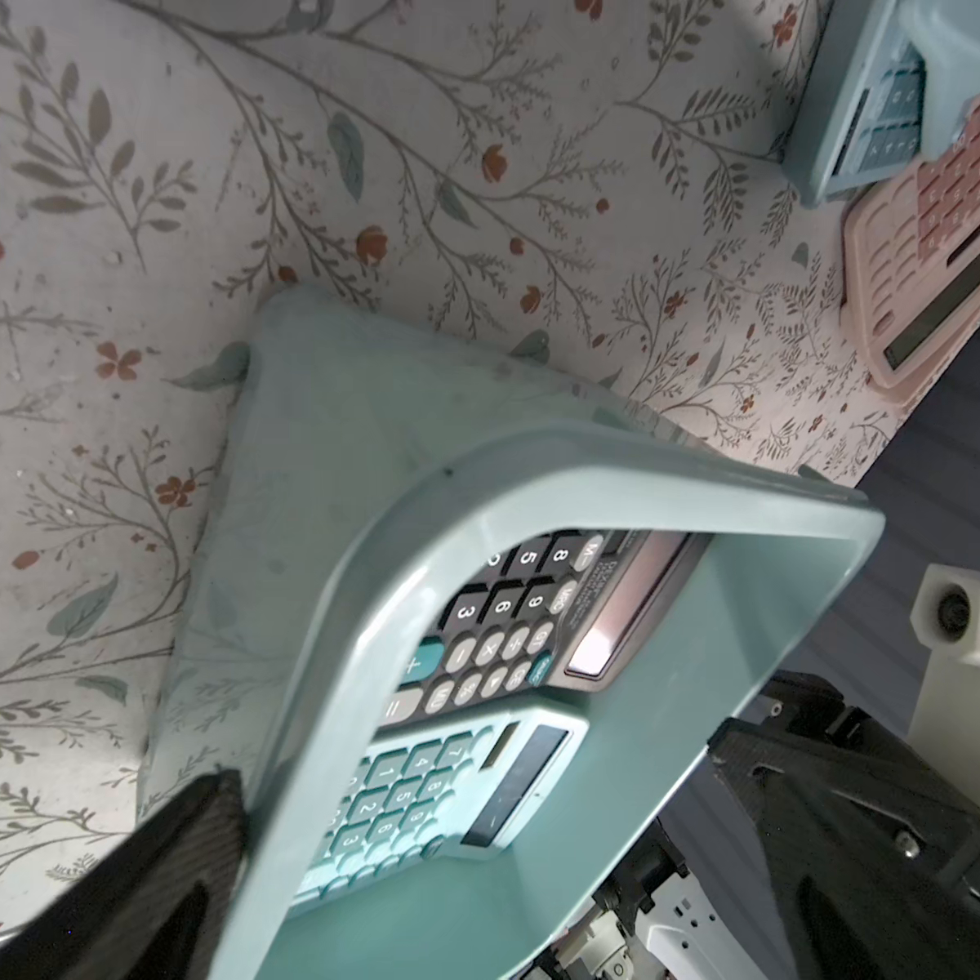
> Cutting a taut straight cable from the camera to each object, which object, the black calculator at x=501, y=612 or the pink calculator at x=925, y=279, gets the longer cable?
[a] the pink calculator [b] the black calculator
[a]
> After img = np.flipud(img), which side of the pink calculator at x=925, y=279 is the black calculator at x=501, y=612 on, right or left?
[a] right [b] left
[b]
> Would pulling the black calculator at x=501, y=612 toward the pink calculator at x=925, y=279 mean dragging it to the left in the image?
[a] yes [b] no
[b]
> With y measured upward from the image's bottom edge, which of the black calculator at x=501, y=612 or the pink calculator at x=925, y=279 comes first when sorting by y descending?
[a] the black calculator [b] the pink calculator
[b]
